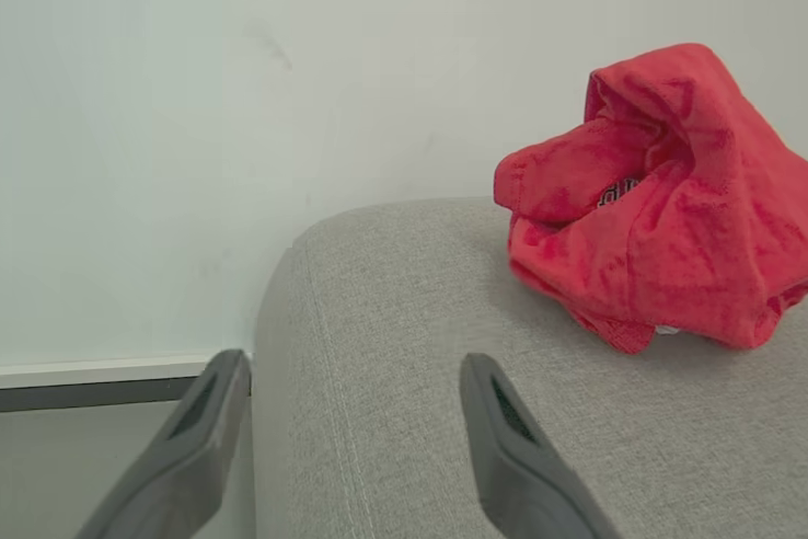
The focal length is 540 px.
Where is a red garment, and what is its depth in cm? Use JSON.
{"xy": [681, 229], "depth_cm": 21.8}
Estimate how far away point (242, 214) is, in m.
0.576
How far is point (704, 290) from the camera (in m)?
0.217
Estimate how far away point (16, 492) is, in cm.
58.5
